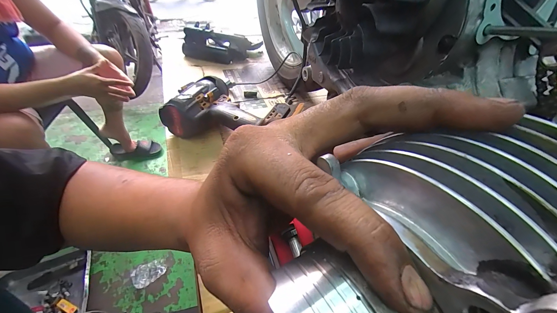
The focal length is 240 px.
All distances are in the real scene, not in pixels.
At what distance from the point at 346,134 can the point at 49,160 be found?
0.970ft

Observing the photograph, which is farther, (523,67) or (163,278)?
(163,278)

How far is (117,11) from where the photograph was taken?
1525 mm

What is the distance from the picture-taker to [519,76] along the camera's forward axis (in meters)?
0.22

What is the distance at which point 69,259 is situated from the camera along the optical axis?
0.94m

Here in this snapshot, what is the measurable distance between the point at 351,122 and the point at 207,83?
17.20 inches

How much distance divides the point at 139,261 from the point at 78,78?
0.71 metres

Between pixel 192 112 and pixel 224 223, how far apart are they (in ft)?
1.14

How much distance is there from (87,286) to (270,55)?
42.29 inches

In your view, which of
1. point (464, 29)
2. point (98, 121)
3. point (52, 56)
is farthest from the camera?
point (98, 121)

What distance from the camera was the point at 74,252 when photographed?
3.140ft

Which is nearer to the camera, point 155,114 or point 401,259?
point 401,259

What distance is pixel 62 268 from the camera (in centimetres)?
91.3

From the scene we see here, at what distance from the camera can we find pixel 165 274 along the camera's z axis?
36.42 inches

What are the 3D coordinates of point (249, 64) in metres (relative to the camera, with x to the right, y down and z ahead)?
(-0.089, -0.282, 0.729)

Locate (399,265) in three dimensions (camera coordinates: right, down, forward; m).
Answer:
(0.034, 0.031, 0.067)

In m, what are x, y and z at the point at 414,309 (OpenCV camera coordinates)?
(0.037, 0.041, 0.064)

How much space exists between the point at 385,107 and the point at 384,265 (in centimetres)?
6.0

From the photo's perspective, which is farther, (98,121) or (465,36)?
(98,121)

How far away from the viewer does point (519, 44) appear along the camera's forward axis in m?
0.21

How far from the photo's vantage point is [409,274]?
0.218 ft

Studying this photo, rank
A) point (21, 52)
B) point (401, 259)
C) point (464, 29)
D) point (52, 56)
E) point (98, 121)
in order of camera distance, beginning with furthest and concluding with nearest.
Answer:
point (98, 121) → point (52, 56) → point (21, 52) → point (464, 29) → point (401, 259)

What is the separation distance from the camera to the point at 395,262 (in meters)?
0.07
